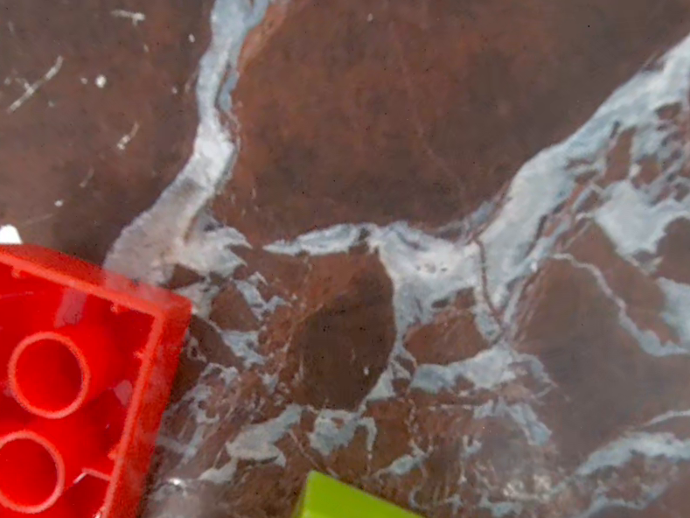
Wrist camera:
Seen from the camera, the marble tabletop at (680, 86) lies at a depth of 4.5 inches.
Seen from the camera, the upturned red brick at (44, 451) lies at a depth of 3.8 inches.
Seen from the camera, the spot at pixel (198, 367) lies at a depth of 4.5 inches.
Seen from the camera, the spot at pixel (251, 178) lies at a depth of 4.4 inches.
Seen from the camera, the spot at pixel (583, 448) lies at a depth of 4.5 inches.
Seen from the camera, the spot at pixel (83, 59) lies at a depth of 4.4 inches.
